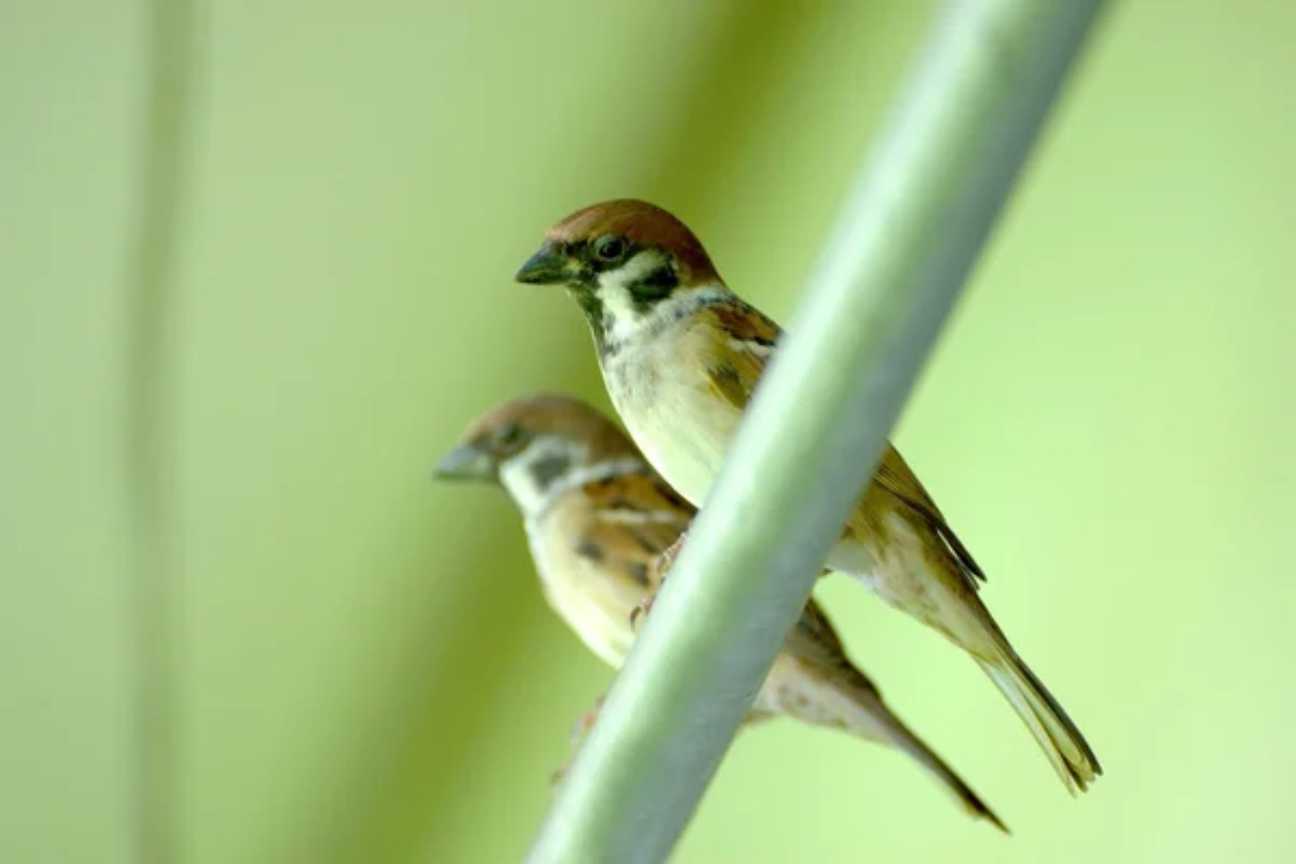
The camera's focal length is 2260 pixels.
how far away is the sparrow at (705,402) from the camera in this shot 382 millimeters
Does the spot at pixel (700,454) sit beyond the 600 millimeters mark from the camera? No
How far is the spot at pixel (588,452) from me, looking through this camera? 488 millimeters
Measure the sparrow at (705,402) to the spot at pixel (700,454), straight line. 10 millimeters
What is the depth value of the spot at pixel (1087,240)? 553 millimeters
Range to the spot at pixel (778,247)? 516 millimeters
